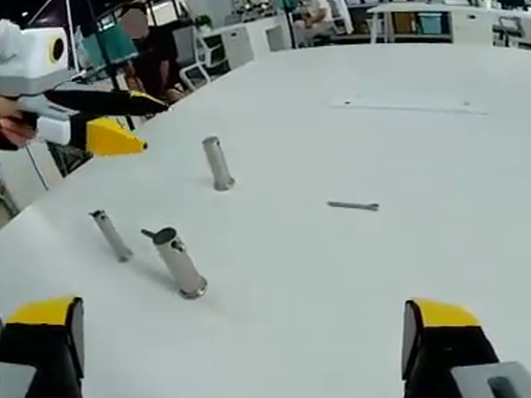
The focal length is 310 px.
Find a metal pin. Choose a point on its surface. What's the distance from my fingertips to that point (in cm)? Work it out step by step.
Where the fingertips would meet: pixel (237, 308), depth ≈ 12.5 cm
Metal pin: pixel (213, 147), depth ≈ 35.2 cm
Forward = object depth − fingertip depth = 35.2 − 12.5 = 22.7 cm
Right of the fingertips ≈ -2.1 cm
Down from the fingertips ≈ -8.7 cm
Distance = √(forward² + right² + down²) = √(22.7² + (-2.1)² + (-8.7)²) = 24.4 cm
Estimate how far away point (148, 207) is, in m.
0.39
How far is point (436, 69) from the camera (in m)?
0.56
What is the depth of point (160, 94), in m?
2.28
